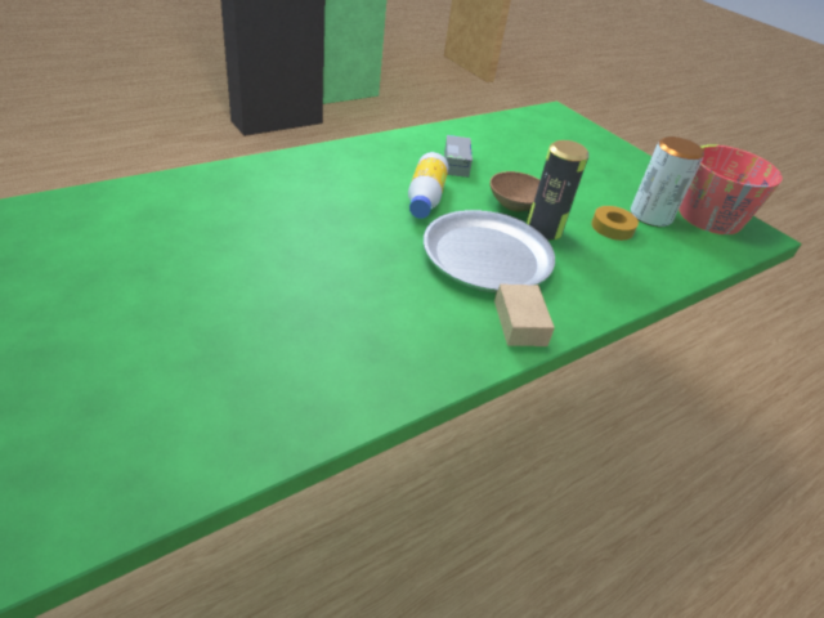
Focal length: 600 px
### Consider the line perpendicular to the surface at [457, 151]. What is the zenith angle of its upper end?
~1°.

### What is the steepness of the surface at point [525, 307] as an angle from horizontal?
~0°.

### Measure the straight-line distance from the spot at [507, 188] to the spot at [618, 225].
~178 millimetres.

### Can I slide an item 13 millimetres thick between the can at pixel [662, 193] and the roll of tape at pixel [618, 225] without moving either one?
Yes.

